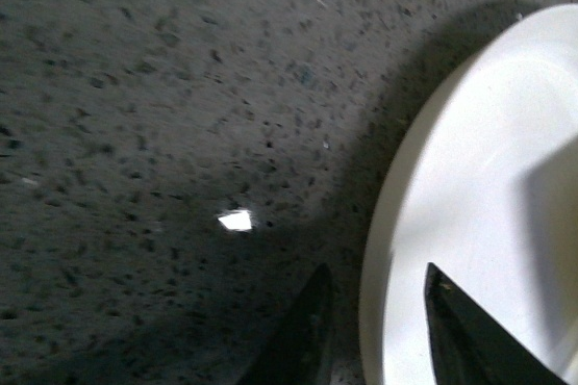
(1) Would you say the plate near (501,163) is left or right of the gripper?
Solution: Right.
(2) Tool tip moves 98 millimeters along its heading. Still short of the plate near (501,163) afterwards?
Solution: No.
